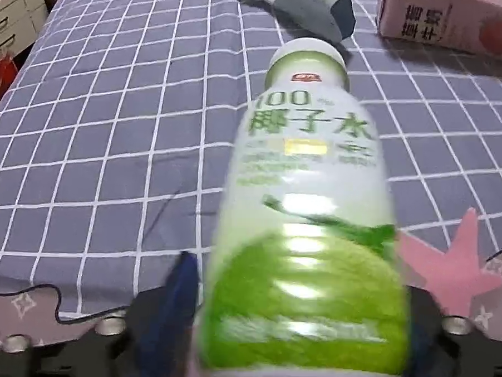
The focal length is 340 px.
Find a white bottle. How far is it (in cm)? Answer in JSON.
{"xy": [304, 317], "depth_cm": 6.1}
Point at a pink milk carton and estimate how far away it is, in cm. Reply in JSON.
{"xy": [425, 7], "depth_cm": 20.9}
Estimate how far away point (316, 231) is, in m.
0.072
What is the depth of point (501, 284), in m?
0.121
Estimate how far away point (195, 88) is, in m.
0.192
